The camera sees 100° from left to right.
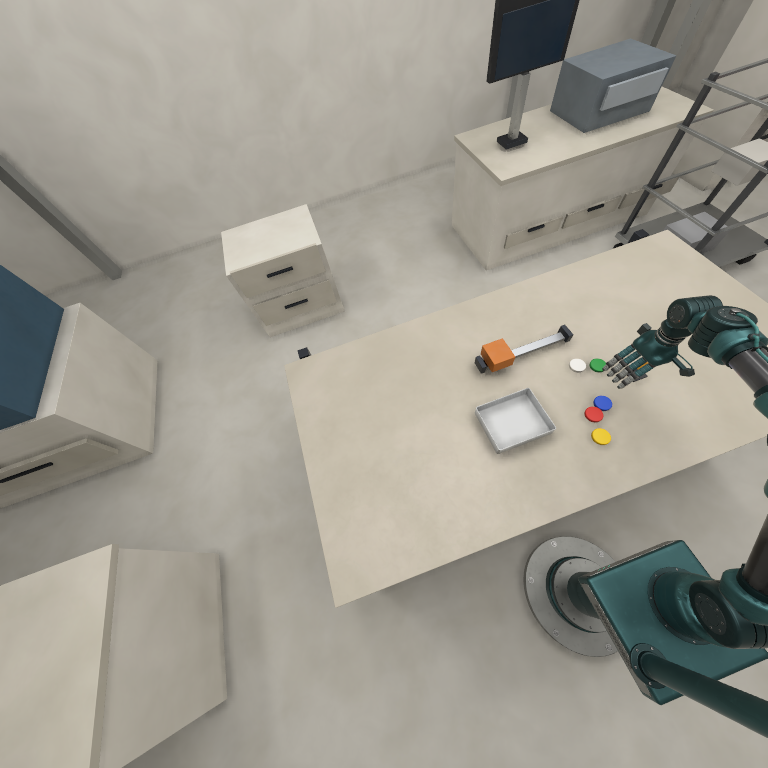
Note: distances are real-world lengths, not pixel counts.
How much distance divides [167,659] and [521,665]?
1.52m

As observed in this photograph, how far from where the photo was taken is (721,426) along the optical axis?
43.35 inches

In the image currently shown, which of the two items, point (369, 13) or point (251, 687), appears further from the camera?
point (369, 13)

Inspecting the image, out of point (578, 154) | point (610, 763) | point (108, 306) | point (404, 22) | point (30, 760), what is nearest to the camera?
point (30, 760)

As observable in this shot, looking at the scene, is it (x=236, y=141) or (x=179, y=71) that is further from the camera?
(x=236, y=141)

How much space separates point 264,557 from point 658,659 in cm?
172.8

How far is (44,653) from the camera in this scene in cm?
107.9

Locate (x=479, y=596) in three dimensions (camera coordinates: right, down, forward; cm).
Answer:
(47.7, 106.2, 160.1)

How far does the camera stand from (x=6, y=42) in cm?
203.0

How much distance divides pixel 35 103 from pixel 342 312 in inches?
101.14

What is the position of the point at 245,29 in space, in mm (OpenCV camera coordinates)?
(-996, -2549, 2304)

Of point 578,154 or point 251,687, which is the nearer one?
point 251,687

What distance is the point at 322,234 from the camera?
10.533 feet

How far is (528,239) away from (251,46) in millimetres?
2528

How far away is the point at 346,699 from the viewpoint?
147.6 cm

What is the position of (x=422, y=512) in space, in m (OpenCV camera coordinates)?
(0.131, 0.437, 1.090)

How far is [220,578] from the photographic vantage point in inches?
70.62

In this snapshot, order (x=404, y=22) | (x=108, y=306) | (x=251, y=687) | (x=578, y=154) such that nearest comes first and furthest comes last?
(x=251, y=687)
(x=578, y=154)
(x=404, y=22)
(x=108, y=306)

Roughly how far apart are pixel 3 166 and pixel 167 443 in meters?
2.44

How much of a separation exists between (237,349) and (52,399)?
44.51 inches

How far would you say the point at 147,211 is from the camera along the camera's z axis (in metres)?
3.01

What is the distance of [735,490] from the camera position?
5.514ft

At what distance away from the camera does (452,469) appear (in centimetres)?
114.7
